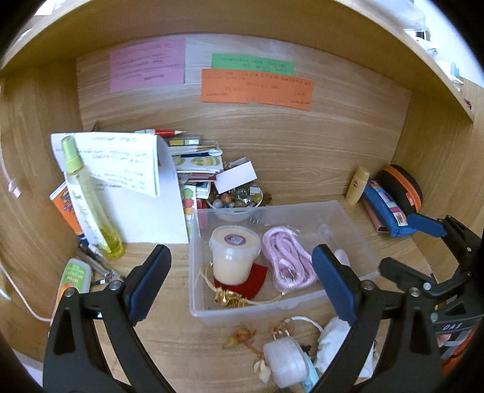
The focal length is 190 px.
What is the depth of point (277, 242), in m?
0.297
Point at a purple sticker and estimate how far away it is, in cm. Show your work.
Pixel: (232, 239)
Opposite edges: (224, 237), (245, 242)
Apparent size = sqrt((245 - 224)**2 + (242 - 237)**2) = 22 px
Physical size ~ 2.8 cm
Depth = focal length * physical size / apparent size = 190 * 2.8 / 22 = 24.2 cm
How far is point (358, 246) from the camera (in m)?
0.248
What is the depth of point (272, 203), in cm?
42.1
